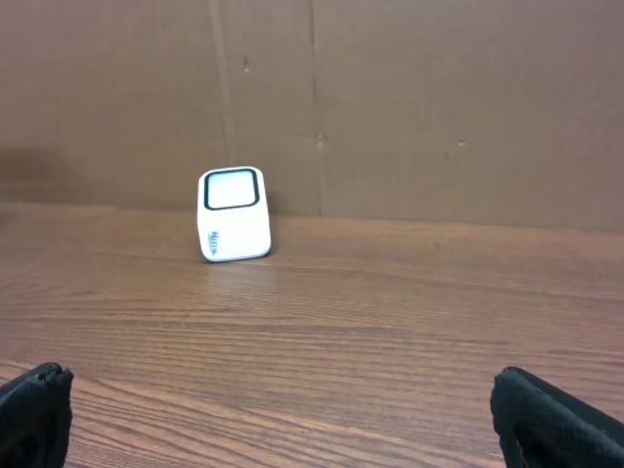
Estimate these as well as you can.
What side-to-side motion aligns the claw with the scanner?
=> 7.6cm to the left
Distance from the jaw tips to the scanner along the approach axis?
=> 41.8cm
